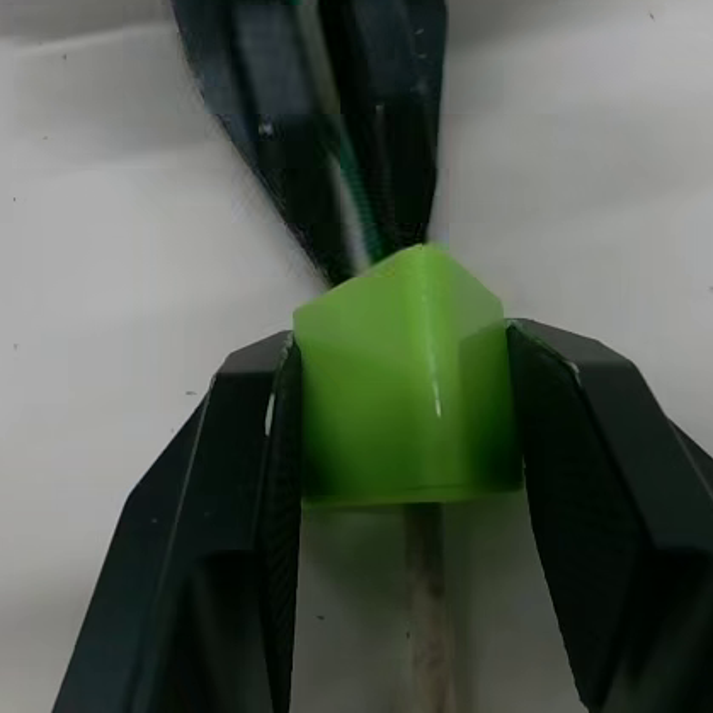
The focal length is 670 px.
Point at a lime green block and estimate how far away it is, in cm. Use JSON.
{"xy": [405, 380], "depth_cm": 7.9}
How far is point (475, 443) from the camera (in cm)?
7.8
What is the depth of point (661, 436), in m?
0.067
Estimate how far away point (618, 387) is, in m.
0.073
